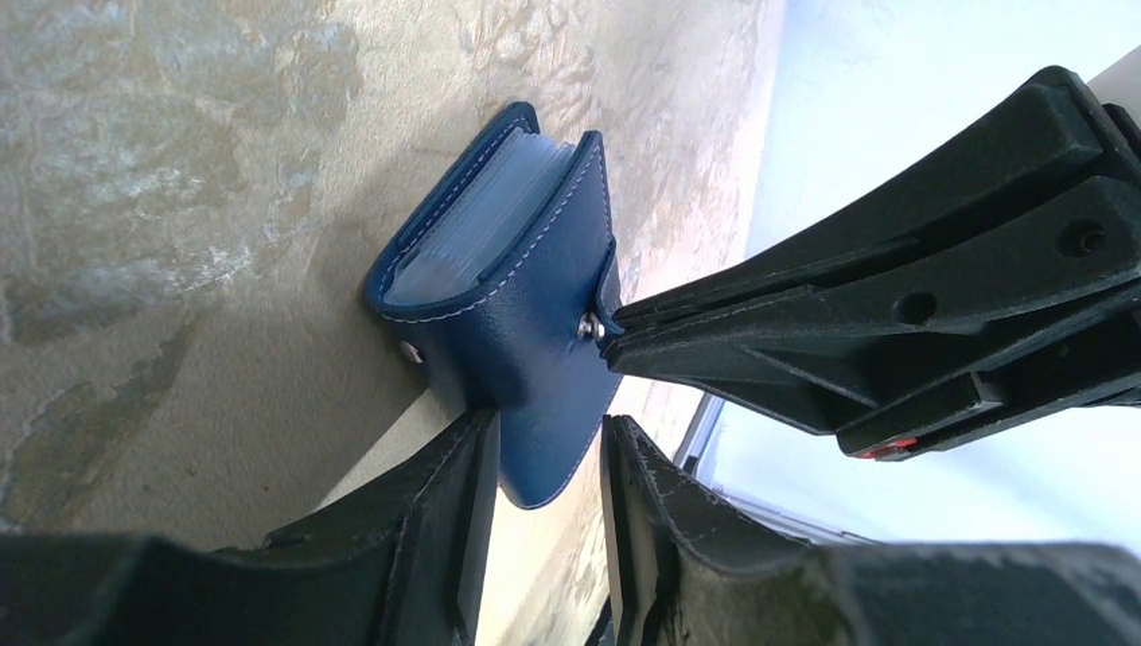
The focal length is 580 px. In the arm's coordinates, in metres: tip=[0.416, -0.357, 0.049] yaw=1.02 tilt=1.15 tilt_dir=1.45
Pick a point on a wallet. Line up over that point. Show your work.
Wallet: pixel (501, 342)
Spot straight below the gripper: (514, 410)
Offset right in the image: about -0.007 m
Offset up in the image: about 0.024 m
Image right, in the arm's axes = (cos(yaw), sin(yaw)) = (cos(1.02), sin(1.02)) = (0.523, 0.852)
Image up, in the arm's axes = (-sin(yaw), cos(yaw)) = (-0.852, 0.523)
Move = offset right * image right + offset up * image up = -0.007 * (0.523, 0.852) + 0.024 * (-0.852, 0.523) = (-0.024, 0.007) m
Target = tip + move = (0.416, -0.357) + (-0.024, 0.007) = (0.392, -0.350) m
Distance to move = sqrt((-0.024)^2 + 0.007^2) = 0.025 m
Lined up already (within 0.02 m)? 0.025 >= 0.02, so no
